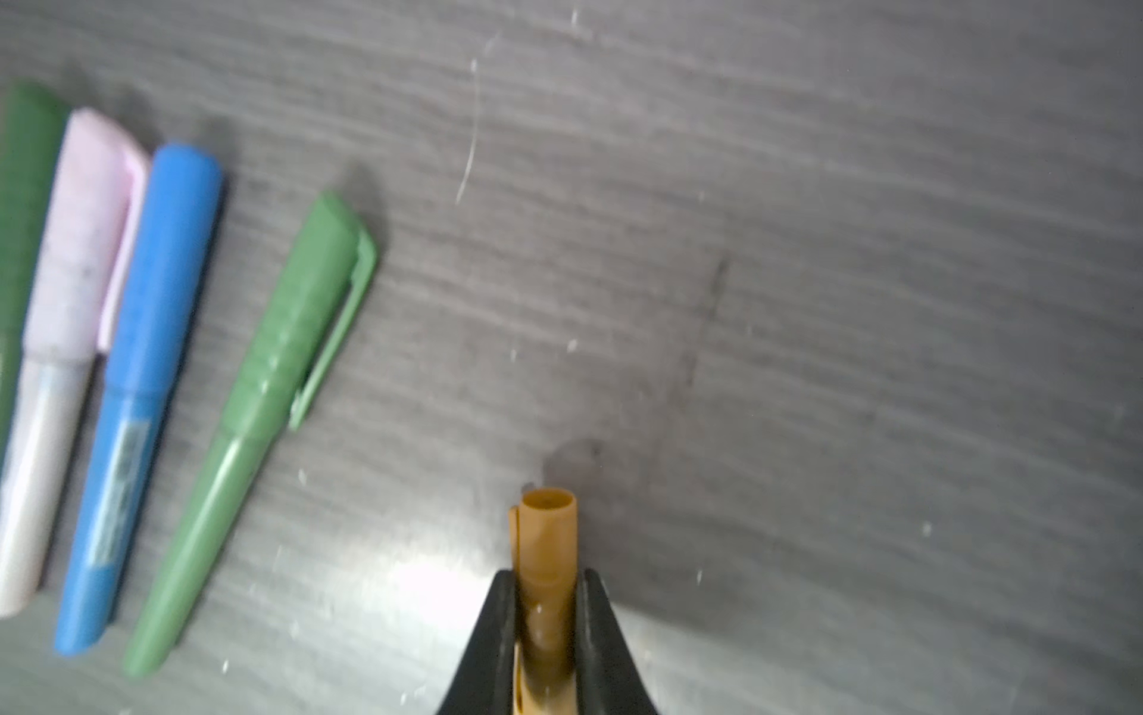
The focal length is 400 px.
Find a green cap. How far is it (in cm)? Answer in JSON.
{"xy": [331, 264], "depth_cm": 9.0}
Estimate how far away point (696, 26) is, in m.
0.085
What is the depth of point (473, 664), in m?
0.065
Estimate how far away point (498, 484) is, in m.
0.100
